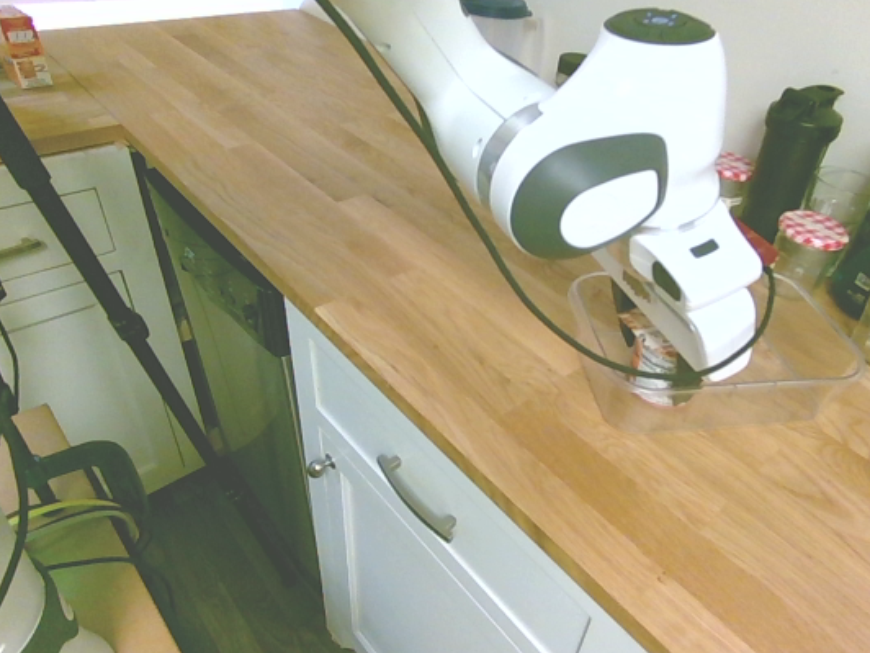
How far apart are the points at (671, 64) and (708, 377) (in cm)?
23.6
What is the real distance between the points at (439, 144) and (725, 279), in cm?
22.3
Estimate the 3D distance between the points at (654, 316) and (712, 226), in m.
0.105
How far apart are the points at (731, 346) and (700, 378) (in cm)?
10.6
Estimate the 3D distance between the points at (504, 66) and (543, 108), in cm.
7.5
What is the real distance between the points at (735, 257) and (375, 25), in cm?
28.3
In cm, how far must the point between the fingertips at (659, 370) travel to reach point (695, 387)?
6.0
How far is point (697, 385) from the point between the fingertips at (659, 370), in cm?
6.1
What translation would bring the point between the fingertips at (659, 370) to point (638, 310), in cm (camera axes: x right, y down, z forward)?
-2.3, -6.0, -1.0
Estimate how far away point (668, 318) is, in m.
0.519
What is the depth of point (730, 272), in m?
0.445
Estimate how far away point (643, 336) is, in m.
0.656
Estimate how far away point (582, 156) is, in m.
0.372
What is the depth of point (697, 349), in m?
0.490
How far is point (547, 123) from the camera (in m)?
0.385
